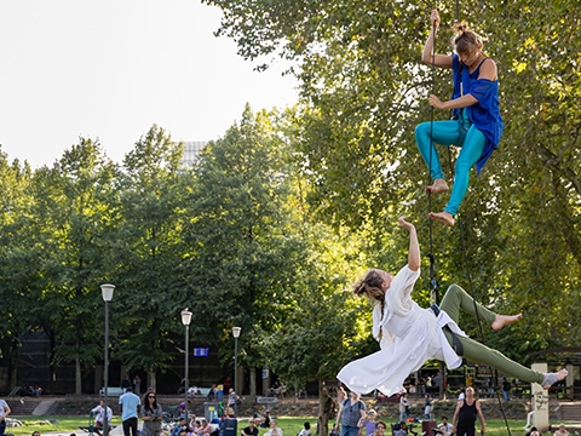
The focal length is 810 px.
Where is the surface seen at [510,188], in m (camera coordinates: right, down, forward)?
(4.72, -0.64, 17.40)

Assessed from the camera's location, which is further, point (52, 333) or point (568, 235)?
point (52, 333)

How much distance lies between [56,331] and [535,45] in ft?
129

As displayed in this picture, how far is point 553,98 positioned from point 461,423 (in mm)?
6892

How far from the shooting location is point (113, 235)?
44069mm

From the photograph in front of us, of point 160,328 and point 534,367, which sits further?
point 160,328

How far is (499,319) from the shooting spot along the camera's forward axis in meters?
6.60

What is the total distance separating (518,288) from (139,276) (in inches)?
1088

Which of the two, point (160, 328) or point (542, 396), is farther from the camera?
point (160, 328)

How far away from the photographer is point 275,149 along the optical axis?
44.0m

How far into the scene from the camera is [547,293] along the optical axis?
1878cm

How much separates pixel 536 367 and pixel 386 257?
18213 millimetres

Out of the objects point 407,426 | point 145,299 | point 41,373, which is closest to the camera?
point 407,426

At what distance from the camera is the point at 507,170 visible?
59.0 feet

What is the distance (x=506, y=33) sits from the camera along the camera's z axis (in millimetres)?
14117

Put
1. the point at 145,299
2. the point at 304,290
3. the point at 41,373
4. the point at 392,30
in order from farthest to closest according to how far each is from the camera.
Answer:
the point at 41,373
the point at 145,299
the point at 304,290
the point at 392,30

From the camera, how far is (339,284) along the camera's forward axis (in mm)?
31578

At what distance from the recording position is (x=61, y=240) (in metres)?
45.3

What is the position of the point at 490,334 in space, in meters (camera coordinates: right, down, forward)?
(9.67, 5.64, 39.10)

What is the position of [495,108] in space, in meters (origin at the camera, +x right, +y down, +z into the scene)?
(1.67, -0.89, 6.59)

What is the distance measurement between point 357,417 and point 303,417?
2350 centimetres

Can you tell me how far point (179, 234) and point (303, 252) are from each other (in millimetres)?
7716

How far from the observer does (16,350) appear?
48.5 metres
